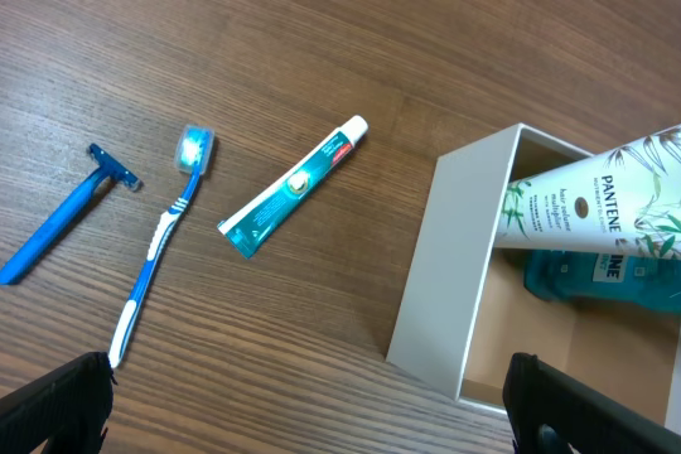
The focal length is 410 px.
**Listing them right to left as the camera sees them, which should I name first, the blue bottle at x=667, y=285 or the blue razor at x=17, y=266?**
the blue bottle

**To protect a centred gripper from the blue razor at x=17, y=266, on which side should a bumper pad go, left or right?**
left

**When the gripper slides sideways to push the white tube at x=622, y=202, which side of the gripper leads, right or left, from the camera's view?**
right

